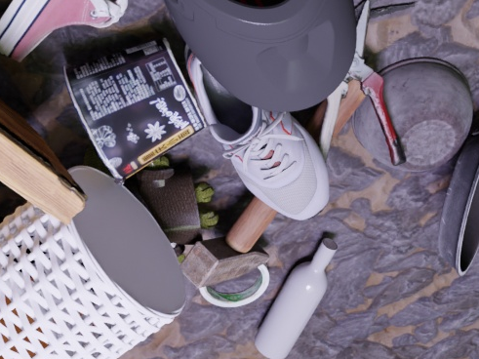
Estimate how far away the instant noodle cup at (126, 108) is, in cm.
92.7
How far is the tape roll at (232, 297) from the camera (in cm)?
117.2
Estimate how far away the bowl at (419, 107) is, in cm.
103.4
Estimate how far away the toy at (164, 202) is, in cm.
103.9
